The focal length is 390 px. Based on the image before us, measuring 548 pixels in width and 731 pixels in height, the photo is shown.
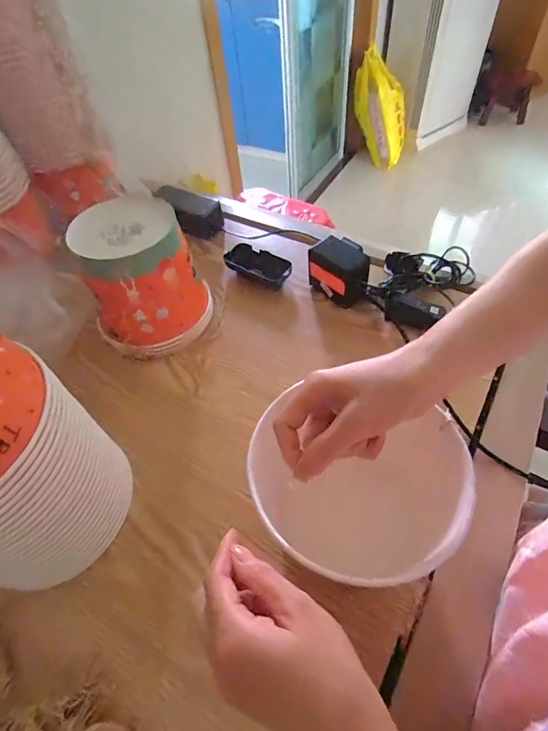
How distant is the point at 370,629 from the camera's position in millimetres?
339

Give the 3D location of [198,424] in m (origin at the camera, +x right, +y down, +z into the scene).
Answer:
(-0.090, 0.070, 0.471)

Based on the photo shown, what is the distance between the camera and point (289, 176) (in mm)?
2398

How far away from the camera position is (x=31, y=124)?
0.574m

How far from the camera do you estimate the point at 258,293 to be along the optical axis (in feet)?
1.925

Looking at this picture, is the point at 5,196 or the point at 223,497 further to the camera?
the point at 5,196

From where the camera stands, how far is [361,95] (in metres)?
1.987

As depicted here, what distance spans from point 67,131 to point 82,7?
2.568ft

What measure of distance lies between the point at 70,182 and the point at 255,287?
1.155ft

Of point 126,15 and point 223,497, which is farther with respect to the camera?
point 126,15

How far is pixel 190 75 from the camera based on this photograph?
1.215 meters

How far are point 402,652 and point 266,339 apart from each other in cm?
37.0

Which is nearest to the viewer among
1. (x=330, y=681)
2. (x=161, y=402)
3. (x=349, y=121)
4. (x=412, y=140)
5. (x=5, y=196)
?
(x=330, y=681)

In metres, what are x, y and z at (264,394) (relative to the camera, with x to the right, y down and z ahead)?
(-0.012, 0.036, 0.492)

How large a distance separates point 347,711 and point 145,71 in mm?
1521

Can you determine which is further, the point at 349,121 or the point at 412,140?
the point at 412,140

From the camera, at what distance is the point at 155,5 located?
105.7cm

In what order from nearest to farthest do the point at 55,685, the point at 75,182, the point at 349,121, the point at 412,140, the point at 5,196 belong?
the point at 55,685 < the point at 5,196 < the point at 75,182 < the point at 349,121 < the point at 412,140

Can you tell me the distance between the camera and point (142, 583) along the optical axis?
371mm

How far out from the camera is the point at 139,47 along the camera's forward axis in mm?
1137

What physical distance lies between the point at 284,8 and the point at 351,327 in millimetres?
1788

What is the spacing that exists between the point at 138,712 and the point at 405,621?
0.228 meters

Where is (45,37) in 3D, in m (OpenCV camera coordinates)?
(-0.302, -0.435, 0.522)
